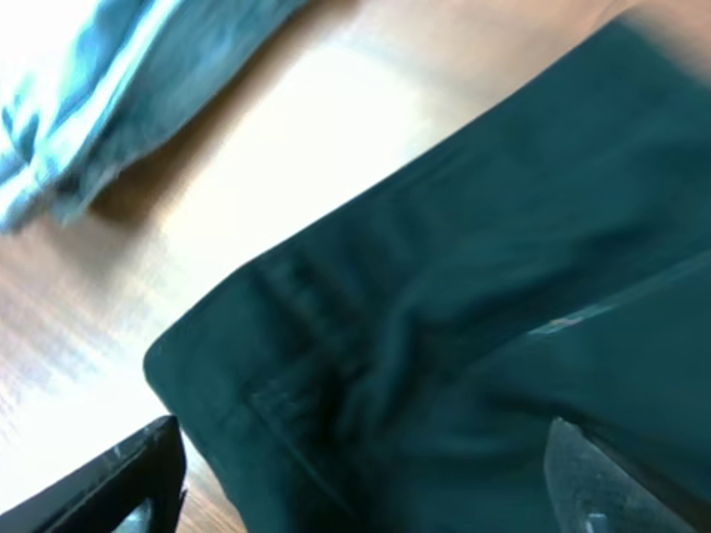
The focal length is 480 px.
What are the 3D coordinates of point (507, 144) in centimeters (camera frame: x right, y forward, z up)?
(7.2, 22.2, 5.7)

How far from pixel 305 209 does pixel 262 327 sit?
0.210 feet

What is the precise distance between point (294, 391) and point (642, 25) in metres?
0.243

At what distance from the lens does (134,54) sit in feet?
0.778

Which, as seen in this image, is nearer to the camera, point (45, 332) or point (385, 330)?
point (385, 330)

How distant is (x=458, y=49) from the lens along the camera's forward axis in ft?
0.805

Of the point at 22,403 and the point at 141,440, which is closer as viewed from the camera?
the point at 141,440

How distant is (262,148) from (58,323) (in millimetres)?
152

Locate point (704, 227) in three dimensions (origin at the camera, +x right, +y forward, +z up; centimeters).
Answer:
(14.1, 18.6, 1.6)

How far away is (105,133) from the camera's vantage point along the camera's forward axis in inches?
9.78

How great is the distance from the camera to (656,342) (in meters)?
0.177

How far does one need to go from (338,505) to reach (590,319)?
0.453ft

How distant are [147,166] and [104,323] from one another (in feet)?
0.302

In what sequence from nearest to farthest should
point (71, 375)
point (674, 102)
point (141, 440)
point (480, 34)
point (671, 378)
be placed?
point (141, 440)
point (671, 378)
point (674, 102)
point (480, 34)
point (71, 375)

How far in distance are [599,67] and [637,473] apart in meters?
0.209

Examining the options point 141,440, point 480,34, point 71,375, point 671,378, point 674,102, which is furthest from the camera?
point 71,375

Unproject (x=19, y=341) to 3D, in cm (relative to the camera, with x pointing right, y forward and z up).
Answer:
(-19.1, 28.1, -4.3)

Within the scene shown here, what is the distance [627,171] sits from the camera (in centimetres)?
20.0

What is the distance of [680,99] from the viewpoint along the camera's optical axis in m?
0.204

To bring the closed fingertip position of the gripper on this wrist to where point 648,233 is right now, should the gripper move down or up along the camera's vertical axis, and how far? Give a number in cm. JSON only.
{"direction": "up", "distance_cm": 4.8}

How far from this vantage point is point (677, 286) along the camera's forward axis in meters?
0.182

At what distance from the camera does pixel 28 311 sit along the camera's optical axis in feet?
0.931

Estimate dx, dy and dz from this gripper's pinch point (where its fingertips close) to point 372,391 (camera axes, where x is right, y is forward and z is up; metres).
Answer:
(0.004, 0.124, -0.023)

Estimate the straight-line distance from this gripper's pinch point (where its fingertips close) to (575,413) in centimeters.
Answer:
12.0

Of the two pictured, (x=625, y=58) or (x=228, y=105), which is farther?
(x=228, y=105)

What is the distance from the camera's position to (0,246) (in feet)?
0.985

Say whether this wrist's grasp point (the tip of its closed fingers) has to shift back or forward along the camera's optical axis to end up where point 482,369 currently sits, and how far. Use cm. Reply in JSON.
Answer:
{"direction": "forward", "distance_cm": 10.5}
